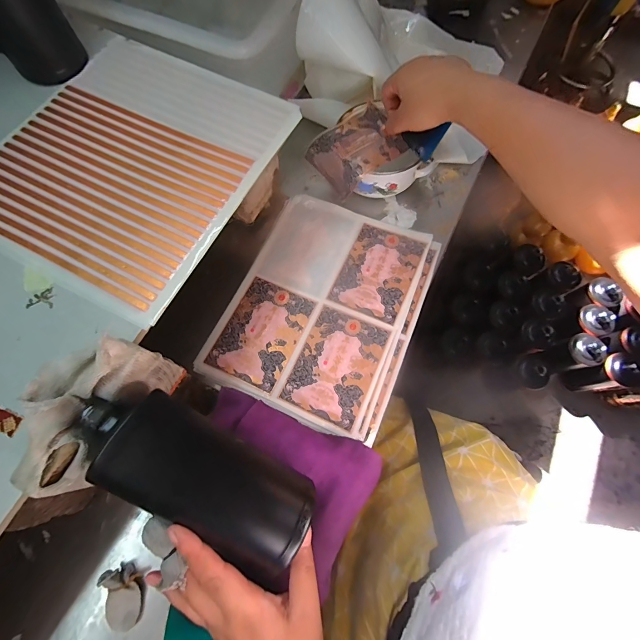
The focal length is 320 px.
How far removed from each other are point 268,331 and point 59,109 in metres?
0.349

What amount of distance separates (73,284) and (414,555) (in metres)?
0.440

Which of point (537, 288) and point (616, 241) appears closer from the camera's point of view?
point (616, 241)

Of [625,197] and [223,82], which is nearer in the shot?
[625,197]

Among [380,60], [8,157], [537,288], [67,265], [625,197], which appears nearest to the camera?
[625,197]

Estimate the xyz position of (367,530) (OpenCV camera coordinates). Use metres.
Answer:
(0.058, 0.256, 0.386)

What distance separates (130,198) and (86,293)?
4.28 inches

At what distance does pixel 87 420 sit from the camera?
0.816ft

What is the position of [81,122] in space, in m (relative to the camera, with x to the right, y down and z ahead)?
(-0.271, -0.223, 0.360)

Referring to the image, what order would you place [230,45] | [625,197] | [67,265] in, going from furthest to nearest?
1. [230,45]
2. [67,265]
3. [625,197]

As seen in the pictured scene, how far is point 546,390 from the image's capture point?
864mm

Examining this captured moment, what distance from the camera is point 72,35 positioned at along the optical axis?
0.378 m

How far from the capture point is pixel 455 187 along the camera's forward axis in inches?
19.07

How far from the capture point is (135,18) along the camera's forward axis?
0.415 meters

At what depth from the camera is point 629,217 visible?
24.3cm

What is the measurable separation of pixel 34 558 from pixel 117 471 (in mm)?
217

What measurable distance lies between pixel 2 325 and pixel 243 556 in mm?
529

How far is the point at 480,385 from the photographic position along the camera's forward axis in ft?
2.579

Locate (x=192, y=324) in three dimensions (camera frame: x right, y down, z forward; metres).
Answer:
(-0.168, 0.006, 0.417)

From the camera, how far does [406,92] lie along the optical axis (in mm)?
372

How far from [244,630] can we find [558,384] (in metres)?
0.952

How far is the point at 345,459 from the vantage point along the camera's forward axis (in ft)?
1.066

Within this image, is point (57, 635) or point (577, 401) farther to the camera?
point (577, 401)
